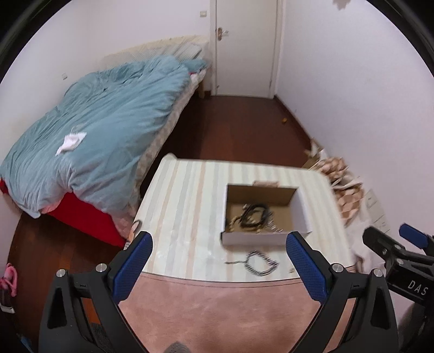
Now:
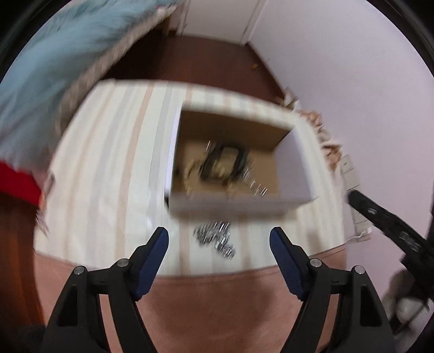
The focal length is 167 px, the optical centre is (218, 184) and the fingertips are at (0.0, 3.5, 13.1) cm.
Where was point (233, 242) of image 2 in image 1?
[260, 263]
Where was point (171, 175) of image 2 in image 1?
[223, 225]
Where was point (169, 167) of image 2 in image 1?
[222, 219]
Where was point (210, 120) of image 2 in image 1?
[245, 190]
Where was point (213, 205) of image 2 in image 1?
[246, 238]
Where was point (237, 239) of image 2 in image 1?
[263, 261]
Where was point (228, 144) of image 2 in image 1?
[257, 205]
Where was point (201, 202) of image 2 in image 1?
[239, 236]
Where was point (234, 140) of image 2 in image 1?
[261, 201]
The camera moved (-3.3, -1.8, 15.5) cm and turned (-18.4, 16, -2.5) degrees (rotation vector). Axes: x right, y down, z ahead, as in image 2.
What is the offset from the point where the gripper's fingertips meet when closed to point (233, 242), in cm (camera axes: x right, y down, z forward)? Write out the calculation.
In image 1: (260, 263)
Lens distortion: too large to triangulate
Depth ≈ 21.3 cm
Right of the camera ≈ 2.1 cm
Down from the camera ≈ 7.8 cm
From the fingertips = (right, down, depth) - fingertips = (2.1, 7.8, 21.3) - (0.0, 3.5, 13.1) = (2.1, 4.3, 8.2) cm
Between the fingers? no
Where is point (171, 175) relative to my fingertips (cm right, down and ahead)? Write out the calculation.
In image 1: (223, 225)
Lens distortion: small
Without the rotation = (223, 225) rotated by (18.4, -16, 2.5) degrees = (175, 170)
Shift in y = 170 - 175 = -5 px, too small to triangulate
Depth ≈ 15.1 cm
Right of the camera = (x - centre x) · depth / focal length = (171 - 218) · 15.1 / 167 = -4.2 cm
Down from the camera = (y - centre y) · depth / focal length = (175 - 184) · 15.1 / 167 = -0.8 cm
From the fingertips = (right, down, depth) - fingertips = (-4.2, -0.8, 15.1) - (0.0, 3.5, 13.1) = (-4.2, -4.3, 2.0) cm
Between the fingers? no
